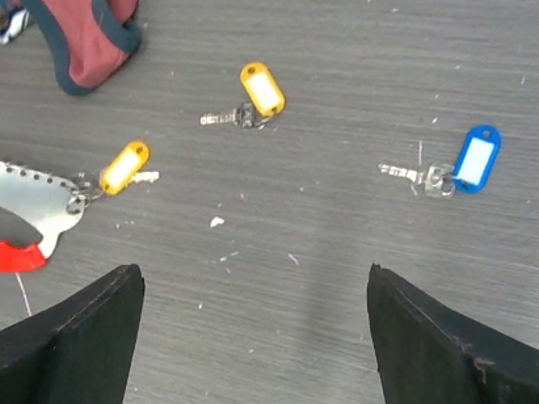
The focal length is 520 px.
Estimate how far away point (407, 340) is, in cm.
11.1
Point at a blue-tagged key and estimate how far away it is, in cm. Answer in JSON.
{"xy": [481, 146], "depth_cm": 33.8}
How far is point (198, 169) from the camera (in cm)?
39.4
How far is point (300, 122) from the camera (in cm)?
37.9
